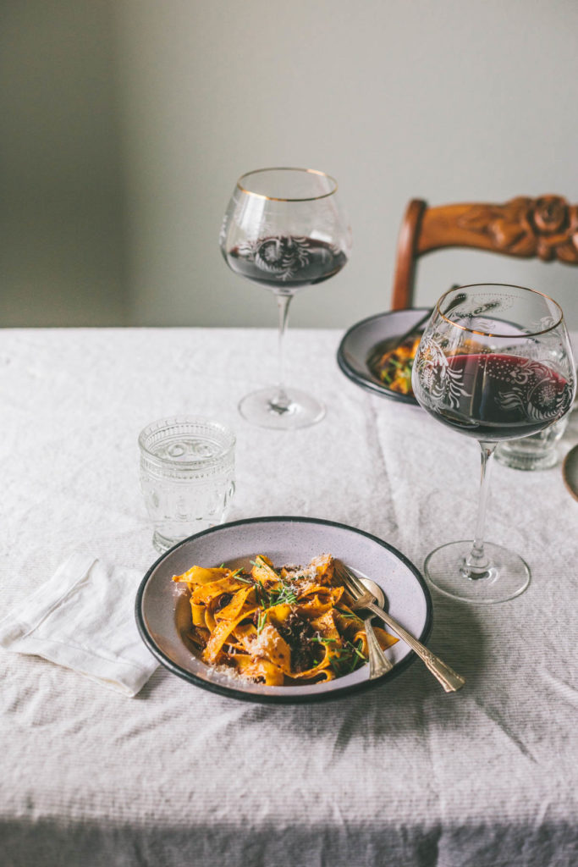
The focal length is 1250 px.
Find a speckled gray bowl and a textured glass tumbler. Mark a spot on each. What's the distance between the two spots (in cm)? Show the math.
Speckled gray bowl: at (281, 549), depth ~ 103.4 cm
Textured glass tumbler: at (185, 476), depth ~ 105.5 cm
Gap in the image plane ~ 10.1 cm
Depth gap = 105.5 - 103.4 = 2.1 cm
Total distance = sqrt(gap in the image plane**2 + depth gap**2) = sqrt(10.1**2 + 2.1**2) = 10.3 cm
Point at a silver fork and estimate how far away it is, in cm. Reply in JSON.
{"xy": [406, 637], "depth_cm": 91.2}
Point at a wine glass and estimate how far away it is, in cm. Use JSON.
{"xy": [284, 262], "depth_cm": 128.0}
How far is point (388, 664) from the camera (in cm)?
88.1
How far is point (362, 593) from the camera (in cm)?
96.7
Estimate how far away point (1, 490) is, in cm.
116.1
